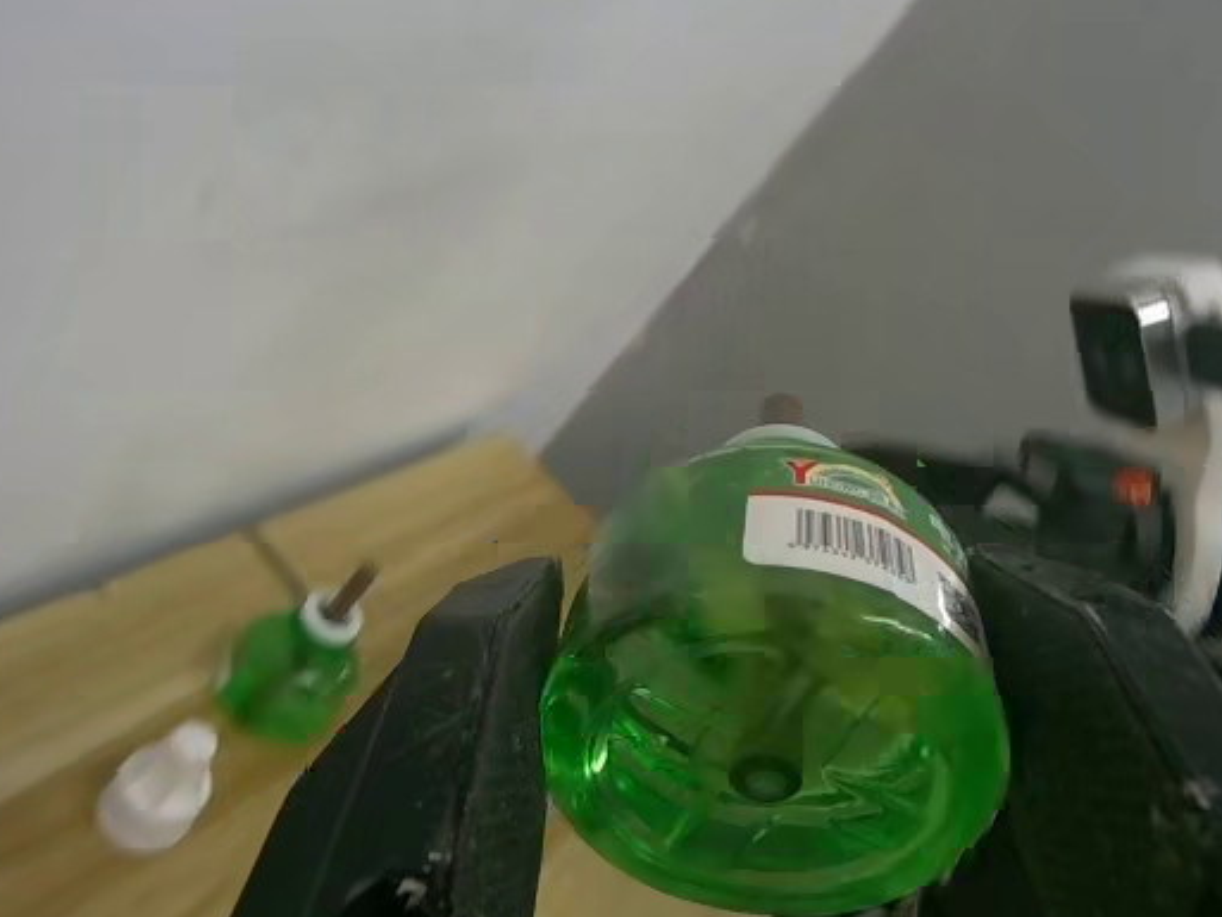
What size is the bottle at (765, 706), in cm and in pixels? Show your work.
Actual size ~ 4.8 cm
Opposite edges: (706, 456), (814, 913)
Size in the image = sqrt((814 - 706)**2 + (913 - 456)**2) = 470 px
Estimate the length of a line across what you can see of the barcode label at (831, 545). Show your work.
Actual size ~ 2.3 cm
Opposite edges: (746, 511), (972, 602)
Size in the image = sqrt((972 - 746)**2 + (602 - 511)**2) = 244 px
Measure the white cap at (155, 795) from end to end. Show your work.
Actual size ~ 4.5 cm
Opposite edges: (119, 847), (206, 725)
Size in the image = sqrt((206 - 119)**2 + (847 - 725)**2) = 150 px
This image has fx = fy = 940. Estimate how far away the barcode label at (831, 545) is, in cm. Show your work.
Distance from the camera = focal length * actual size / size in the image = 940 * 2.3 / 244 = 8.9 cm
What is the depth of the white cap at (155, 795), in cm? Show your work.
Distance from the camera = focal length * actual size / size in the image = 940 * 4.5 / 150 = 28.2 cm
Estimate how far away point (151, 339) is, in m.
0.292
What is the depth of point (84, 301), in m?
0.258
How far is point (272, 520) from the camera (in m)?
0.430
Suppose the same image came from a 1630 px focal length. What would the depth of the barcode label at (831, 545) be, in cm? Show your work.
Distance from the camera = focal length * actual size / size in the image = 1630 * 2.3 / 244 = 15.4 cm
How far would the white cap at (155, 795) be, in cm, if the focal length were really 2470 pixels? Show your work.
Distance from the camera = focal length * actual size / size in the image = 2470 * 4.5 / 150 = 74.1 cm
